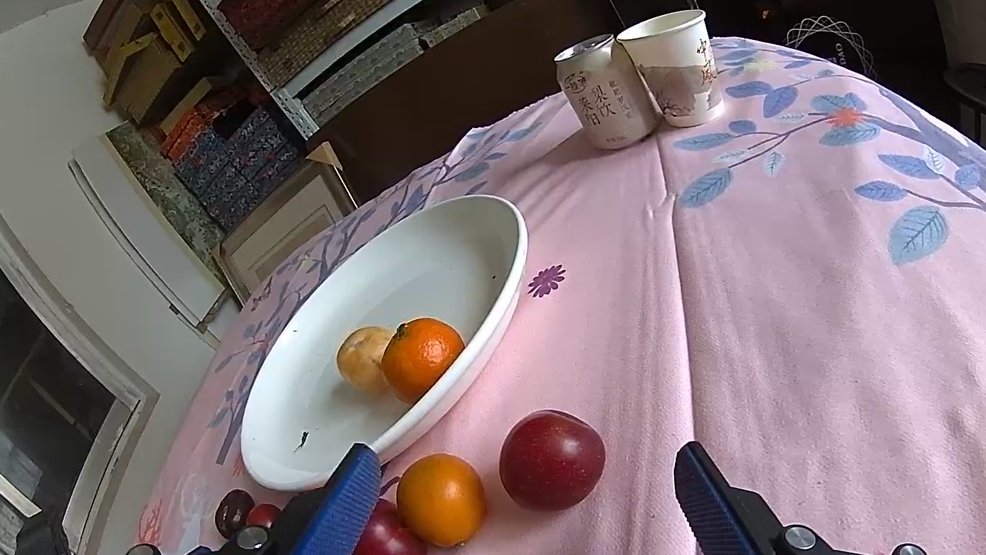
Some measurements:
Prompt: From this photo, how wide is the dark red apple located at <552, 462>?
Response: 3.6 cm

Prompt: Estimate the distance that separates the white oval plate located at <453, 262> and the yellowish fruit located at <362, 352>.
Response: 11.3 cm

